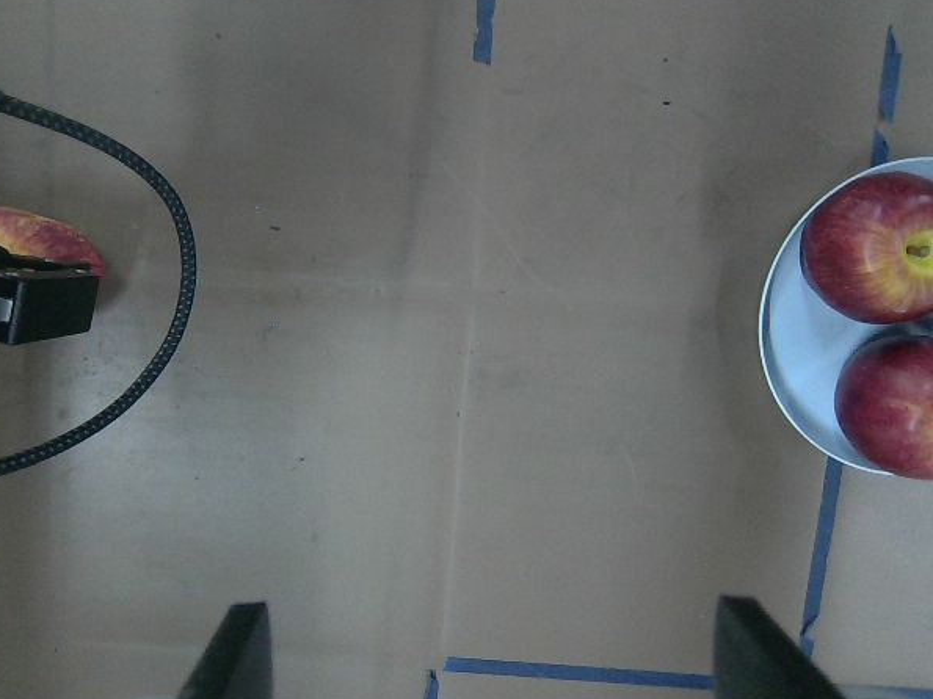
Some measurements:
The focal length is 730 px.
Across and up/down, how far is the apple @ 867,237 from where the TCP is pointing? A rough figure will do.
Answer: 0.20 m to the right, 0.10 m up
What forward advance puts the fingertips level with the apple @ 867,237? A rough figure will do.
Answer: 0.21 m
